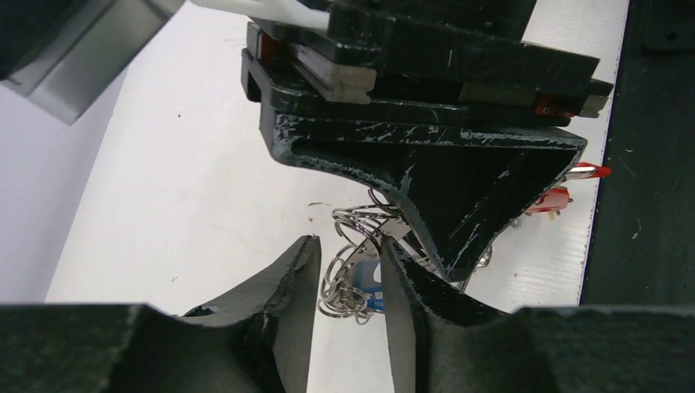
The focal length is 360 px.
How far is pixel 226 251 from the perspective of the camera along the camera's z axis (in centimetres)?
40.4

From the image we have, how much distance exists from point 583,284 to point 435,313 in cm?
22.0

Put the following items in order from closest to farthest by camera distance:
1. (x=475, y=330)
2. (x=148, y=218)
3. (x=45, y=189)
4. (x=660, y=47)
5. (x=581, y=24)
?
(x=475, y=330), (x=660, y=47), (x=581, y=24), (x=148, y=218), (x=45, y=189)

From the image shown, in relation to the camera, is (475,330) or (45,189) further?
(45,189)

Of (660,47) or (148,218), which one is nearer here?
(660,47)

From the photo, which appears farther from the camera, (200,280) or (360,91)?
(200,280)

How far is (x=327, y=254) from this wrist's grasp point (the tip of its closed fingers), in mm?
194

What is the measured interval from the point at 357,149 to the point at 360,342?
0.814 feet

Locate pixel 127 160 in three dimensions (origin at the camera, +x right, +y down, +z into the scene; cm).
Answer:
(-35.2, -6.2, 55.2)

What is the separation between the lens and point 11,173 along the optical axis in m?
0.508

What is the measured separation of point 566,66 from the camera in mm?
87

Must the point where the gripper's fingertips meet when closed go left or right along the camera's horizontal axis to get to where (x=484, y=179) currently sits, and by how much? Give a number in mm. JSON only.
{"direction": "right", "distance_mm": 46}

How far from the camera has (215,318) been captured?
2.50 inches

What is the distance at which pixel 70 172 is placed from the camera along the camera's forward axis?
567mm

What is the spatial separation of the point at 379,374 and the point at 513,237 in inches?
5.99

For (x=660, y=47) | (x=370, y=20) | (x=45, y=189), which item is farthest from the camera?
(x=45, y=189)

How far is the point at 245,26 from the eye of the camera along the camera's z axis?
481 mm

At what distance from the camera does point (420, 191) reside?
11.3 cm

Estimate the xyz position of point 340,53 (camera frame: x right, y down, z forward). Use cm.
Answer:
(-0.2, -2.8, 6.8)

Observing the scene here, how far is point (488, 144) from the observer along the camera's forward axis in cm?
9.6

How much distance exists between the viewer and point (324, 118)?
3.09 inches

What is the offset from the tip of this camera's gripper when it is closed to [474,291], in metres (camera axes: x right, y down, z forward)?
(0.094, 0.051, 0.117)

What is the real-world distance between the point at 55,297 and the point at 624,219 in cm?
75.0

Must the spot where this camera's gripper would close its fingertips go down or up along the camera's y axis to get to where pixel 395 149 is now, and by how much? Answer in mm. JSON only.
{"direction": "up", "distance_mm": 32}

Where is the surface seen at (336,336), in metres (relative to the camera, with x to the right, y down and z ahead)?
(-0.014, 0.122, 0.314)

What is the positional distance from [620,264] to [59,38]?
0.292 meters

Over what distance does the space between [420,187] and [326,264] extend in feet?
0.784
